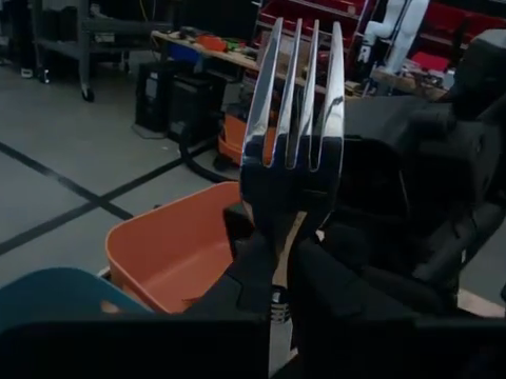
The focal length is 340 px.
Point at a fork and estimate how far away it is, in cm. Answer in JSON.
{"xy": [289, 187], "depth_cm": 9.1}
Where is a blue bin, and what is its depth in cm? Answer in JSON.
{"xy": [57, 294], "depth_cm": 35.6}
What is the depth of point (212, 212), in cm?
56.1
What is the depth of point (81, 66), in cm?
312.8
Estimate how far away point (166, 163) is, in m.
2.574
